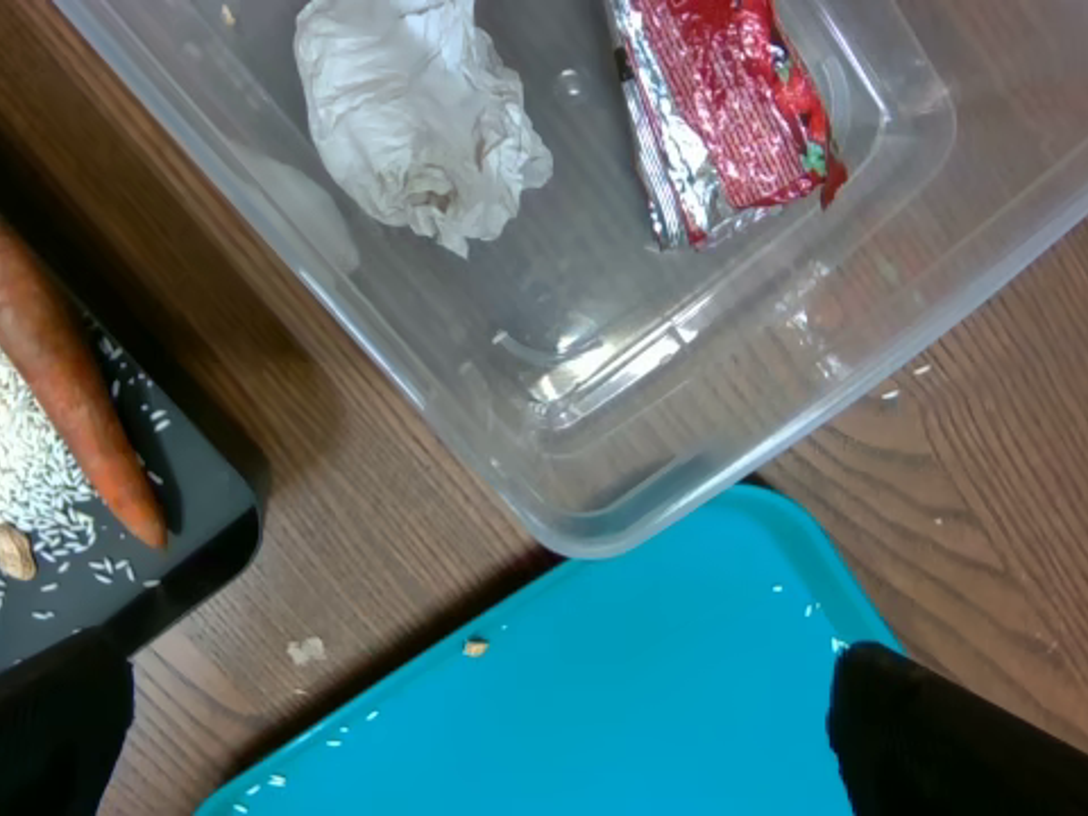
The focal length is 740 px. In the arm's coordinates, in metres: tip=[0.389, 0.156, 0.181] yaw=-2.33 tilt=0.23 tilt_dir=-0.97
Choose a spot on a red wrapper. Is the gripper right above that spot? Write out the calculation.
Red wrapper: at (731, 103)
Going straight down, the gripper lands at: (463, 462)
Error right in the image ≈ 0.081 m
Error up in the image ≈ 0.095 m
Image right, in the arm's axes = (cos(yaw), sin(yaw)) = (cos(-2.33), sin(-2.33)) = (-0.688, -0.725)
Image up, in the arm's axes = (-sin(yaw), cos(yaw)) = (0.725, -0.688)
Move = error right · image right + error up · image up = 0.081 · (-0.688, -0.725) + 0.095 · (0.725, -0.688) = (0.013, -0.124) m
Target = tip + move = (0.389, 0.156) + (0.013, -0.124) = (0.402, 0.032) m
Distance to move = √(0.013² + (-0.124)²) = 0.125 m
Lined up (within 0.02 m)? 0.125 ≥ 0.02, so no
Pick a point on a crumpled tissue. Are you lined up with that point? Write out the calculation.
Crumpled tissue: at (415, 114)
Going straight down, the gripper lands at: (463, 462)
Error right in the image ≈ -0.012 m
Error up in the image ≈ 0.090 m
Image right, in the arm's axes = (cos(yaw), sin(yaw)) = (cos(-2.33), sin(-2.33)) = (-0.688, -0.725)
Image up, in the arm's axes = (-sin(yaw), cos(yaw)) = (0.725, -0.688)
Move = error right · image right + error up · image up = -0.012 · (-0.688, -0.725) + 0.090 · (0.725, -0.688) = (0.074, -0.053) m
Target = tip + move = (0.389, 0.156) + (0.074, -0.053) = (0.463, 0.103) m
Distance to move = √(0.074² + (-0.053)²) = 0.091 m
Lined up (within 0.02 m)? 0.091 ≥ 0.02, so no
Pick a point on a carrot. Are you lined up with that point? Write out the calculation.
Carrot: at (62, 375)
Going straight down, the gripper lands at: (463, 462)
Error right in the image ≈ -0.133 m
Error up in the image ≈ 0.011 m
Image right, in the arm's axes = (cos(yaw), sin(yaw)) = (cos(-2.33), sin(-2.33)) = (-0.688, -0.725)
Image up, in the arm's axes = (-sin(yaw), cos(yaw)) = (0.725, -0.688)
Move = error right · image right + error up · image up = -0.133 · (-0.688, -0.725) + 0.011 · (0.725, -0.688) = (0.099, 0.089) m
Target = tip + move = (0.389, 0.156) + (0.099, 0.089) = (0.488, 0.245) m
Distance to move = √(0.099² + 0.089²) = 0.133 m
Lined up (within 0.02 m)? 0.133 ≥ 0.02, so no
